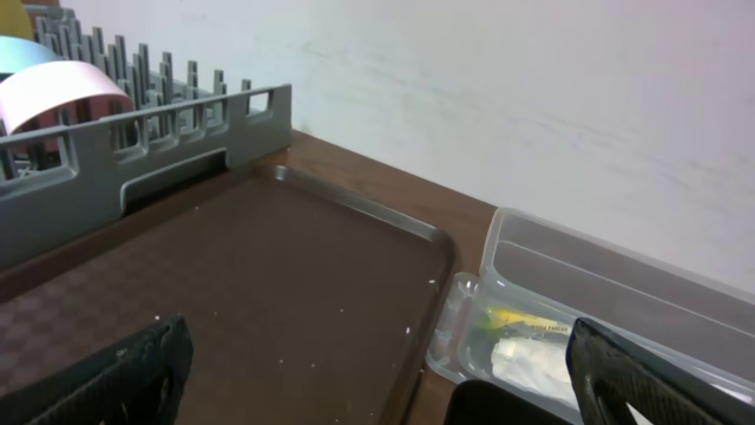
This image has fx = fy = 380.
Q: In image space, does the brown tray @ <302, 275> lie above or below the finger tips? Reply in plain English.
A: The brown tray @ <302, 275> appears above the finger tips in the image.
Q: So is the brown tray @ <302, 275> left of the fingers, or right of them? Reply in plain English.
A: Going by the photo, left.
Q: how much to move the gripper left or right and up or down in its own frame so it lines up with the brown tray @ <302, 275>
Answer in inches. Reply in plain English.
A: It's 2.7 inches to the left and 5.4 inches down.
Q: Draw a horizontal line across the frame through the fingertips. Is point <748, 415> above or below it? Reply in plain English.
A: Point <748, 415> appears below the fingertips in the frame.
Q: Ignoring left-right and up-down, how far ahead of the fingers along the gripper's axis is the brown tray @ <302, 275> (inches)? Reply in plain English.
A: 9.2 inches.
